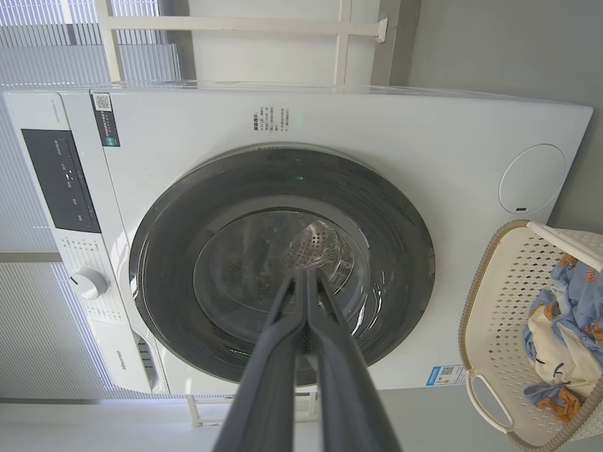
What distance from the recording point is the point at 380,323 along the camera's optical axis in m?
0.526

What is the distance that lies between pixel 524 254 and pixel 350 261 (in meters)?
0.265

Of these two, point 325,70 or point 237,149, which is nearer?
point 237,149

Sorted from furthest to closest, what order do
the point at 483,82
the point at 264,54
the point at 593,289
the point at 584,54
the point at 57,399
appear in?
the point at 57,399 > the point at 264,54 > the point at 483,82 > the point at 584,54 > the point at 593,289

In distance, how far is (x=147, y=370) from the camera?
616 millimetres

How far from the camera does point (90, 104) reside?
1.272ft

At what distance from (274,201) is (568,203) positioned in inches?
17.82

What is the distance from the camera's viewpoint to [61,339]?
7.326 ft

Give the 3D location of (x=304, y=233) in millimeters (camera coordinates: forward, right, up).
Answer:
(531, 5, -14)

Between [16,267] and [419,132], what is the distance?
248.1cm

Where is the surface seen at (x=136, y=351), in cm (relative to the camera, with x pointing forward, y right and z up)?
(59.9, -32.3, -24.7)

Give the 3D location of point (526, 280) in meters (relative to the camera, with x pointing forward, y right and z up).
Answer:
(0.495, 0.356, -0.087)

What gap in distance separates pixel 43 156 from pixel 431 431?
1.125m

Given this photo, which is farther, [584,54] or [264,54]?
[264,54]

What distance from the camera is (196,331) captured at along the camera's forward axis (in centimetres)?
54.2

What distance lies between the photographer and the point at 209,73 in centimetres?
112.9

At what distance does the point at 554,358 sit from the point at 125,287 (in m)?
0.673

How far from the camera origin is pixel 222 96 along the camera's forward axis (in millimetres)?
377

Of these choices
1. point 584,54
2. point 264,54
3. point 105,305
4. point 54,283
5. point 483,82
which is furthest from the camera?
point 54,283

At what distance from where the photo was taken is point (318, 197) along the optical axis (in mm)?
409

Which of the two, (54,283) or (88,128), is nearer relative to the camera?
(88,128)

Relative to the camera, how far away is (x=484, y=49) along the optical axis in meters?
0.669

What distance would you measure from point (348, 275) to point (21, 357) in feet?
9.812
